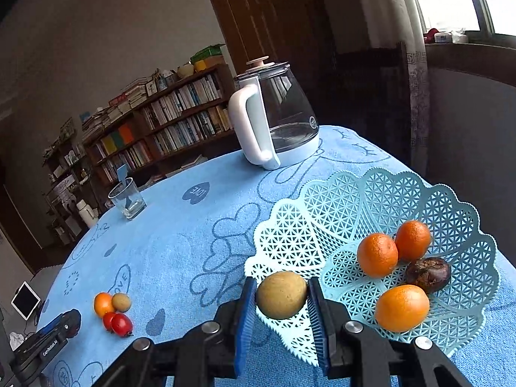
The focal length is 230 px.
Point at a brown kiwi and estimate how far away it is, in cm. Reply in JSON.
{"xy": [281, 295], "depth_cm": 11.0}
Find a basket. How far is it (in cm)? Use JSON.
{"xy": [395, 194], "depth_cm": 23.3}
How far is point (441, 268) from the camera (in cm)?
15.6
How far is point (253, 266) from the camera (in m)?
0.186
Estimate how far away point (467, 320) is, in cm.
11.0
